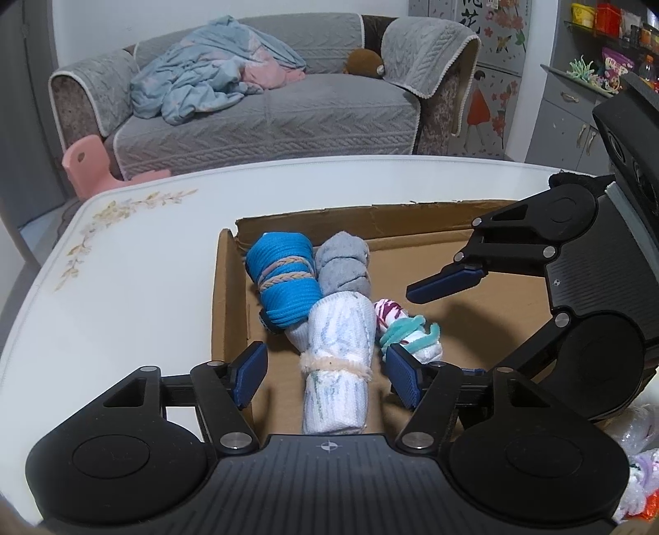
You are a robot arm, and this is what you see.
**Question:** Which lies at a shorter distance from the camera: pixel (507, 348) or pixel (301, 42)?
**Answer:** pixel (507, 348)

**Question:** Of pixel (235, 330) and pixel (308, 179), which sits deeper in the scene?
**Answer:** pixel (308, 179)

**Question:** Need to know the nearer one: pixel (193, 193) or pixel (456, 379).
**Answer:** pixel (456, 379)

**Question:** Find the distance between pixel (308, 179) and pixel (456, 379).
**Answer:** 0.342 metres

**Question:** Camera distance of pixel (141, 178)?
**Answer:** 0.923 metres

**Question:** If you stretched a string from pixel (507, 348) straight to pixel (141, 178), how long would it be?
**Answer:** 1.163 metres

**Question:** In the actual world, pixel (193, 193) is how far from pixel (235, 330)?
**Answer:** 0.261 metres

